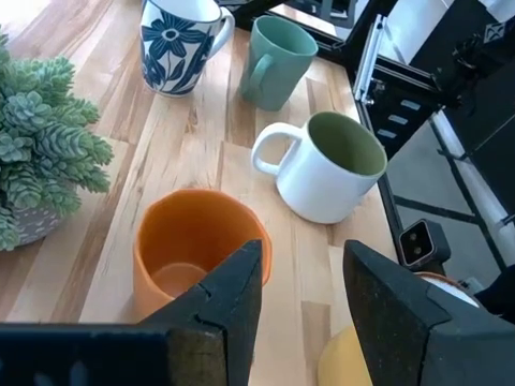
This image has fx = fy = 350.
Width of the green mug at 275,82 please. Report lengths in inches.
about 3.0 in
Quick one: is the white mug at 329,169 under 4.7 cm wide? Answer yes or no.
no
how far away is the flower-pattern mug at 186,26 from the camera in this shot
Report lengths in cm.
about 36.6 cm
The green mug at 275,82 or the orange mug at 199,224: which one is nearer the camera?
the orange mug
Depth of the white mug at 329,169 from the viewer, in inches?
about 13.4 in
